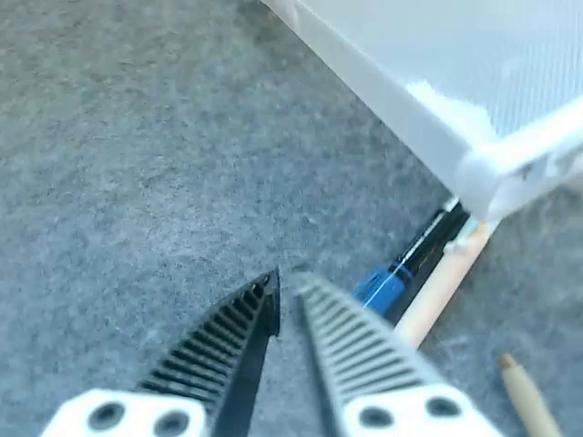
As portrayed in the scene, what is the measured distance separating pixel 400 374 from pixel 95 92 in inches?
10.24

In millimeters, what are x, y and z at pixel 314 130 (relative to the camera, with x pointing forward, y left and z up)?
(230, -13, 49)

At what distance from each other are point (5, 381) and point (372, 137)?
220 mm

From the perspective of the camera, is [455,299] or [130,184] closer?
[455,299]

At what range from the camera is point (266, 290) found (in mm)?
120

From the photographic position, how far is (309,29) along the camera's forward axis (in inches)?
9.83

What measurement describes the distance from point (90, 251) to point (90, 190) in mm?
38

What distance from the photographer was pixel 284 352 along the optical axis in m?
0.185

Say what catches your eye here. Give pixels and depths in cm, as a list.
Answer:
- blue pen [391, 283]: 18.5 cm

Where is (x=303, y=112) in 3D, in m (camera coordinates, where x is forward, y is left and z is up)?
(0.237, -0.007, 0.061)

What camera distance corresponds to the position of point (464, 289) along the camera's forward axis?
0.186 meters

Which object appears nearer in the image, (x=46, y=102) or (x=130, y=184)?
(x=130, y=184)

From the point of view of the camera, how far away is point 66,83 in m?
0.273

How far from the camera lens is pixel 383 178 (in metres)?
0.212

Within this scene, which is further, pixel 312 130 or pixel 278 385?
pixel 312 130

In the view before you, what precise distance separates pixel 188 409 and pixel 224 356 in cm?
1.9

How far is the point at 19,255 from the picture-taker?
225 millimetres

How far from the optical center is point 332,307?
0.351 feet
